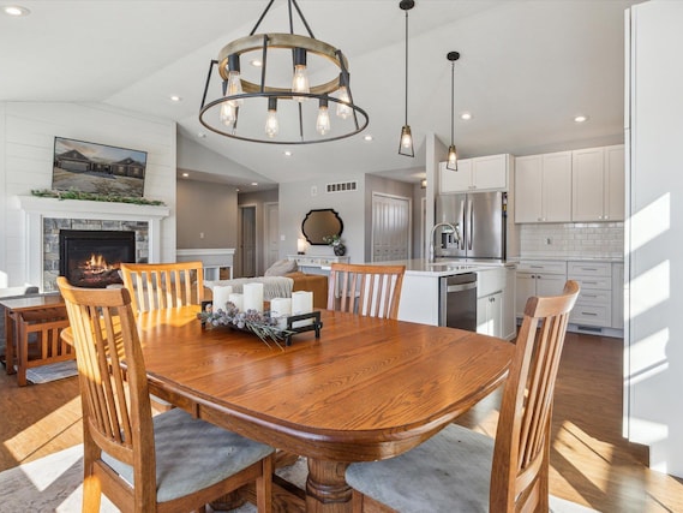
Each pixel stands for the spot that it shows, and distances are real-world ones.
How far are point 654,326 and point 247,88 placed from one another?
2.26 metres

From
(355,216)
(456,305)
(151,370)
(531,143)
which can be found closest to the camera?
(151,370)

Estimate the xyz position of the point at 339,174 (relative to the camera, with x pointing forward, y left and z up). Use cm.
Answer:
(841, 5, 162)

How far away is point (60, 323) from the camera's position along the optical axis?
3.38 m

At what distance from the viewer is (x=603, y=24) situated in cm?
362

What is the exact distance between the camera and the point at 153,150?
21.8ft

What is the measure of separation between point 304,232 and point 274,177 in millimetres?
1361

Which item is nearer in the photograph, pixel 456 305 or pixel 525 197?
pixel 456 305

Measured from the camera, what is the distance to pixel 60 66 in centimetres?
422

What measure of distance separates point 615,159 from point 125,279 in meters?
5.44

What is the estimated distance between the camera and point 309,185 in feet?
29.4

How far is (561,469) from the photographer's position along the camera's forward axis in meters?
2.11

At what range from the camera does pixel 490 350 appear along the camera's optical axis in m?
1.46

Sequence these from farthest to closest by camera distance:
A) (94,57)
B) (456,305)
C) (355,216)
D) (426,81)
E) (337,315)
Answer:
(355,216) → (426,81) → (94,57) → (456,305) → (337,315)

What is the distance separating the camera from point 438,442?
1295mm

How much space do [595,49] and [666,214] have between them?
8.56ft

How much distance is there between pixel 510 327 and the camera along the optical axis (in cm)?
465

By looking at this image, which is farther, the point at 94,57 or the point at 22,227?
the point at 22,227

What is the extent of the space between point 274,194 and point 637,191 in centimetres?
899

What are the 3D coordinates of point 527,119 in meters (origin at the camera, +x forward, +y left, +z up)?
(5.18, -2.25, 1.66)

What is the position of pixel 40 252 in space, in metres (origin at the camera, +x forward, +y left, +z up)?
(5.43, 3.92, 0.05)

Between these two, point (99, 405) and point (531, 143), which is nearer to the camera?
point (99, 405)

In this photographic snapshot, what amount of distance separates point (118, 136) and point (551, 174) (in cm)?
612
